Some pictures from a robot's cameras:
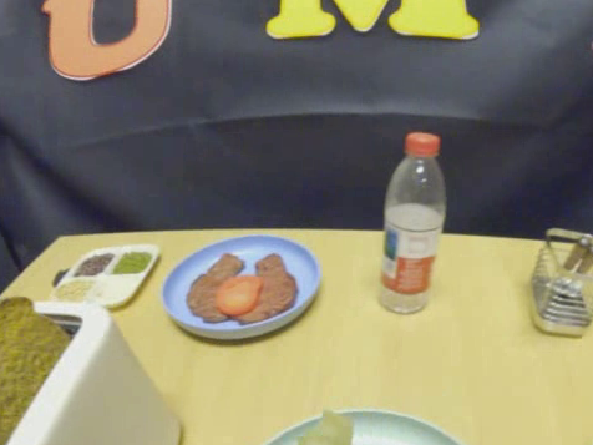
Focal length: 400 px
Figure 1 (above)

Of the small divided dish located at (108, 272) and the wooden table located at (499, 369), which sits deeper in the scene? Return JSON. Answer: {"value": "small divided dish"}
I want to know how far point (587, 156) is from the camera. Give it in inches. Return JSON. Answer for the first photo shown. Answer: {"value_in": 25.0}
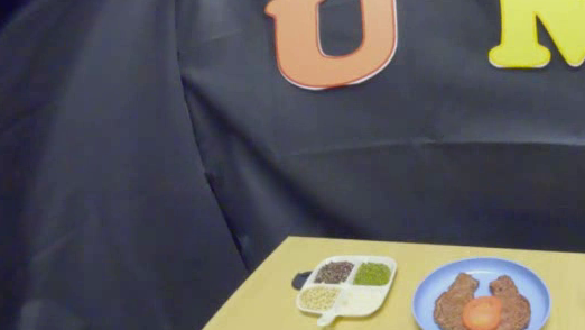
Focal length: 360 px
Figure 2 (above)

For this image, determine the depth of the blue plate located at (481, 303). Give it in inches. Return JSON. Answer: {"value_in": 16.1}
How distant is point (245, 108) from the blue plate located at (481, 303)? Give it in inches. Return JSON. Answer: {"value_in": 28.0}
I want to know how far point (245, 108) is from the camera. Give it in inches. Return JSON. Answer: {"value_in": 34.6}
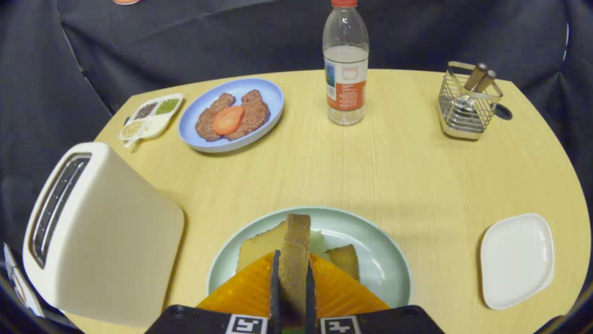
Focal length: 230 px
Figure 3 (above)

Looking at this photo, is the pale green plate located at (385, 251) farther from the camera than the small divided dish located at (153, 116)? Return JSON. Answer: {"value": false}
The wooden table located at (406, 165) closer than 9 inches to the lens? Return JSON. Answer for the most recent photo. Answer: {"value": false}
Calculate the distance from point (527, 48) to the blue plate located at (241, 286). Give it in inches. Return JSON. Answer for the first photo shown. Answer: {"value_in": 26.1}
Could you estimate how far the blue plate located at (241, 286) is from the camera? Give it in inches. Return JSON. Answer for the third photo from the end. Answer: {"value_in": 19.3}
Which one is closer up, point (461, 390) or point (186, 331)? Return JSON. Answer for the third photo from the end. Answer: {"value": "point (461, 390)"}
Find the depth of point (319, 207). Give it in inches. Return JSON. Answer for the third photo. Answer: {"value_in": 9.7}
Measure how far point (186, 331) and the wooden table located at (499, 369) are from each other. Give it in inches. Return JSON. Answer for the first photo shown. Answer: {"value_in": 14.4}
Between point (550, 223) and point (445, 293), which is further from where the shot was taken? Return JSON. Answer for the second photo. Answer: {"value": "point (550, 223)"}
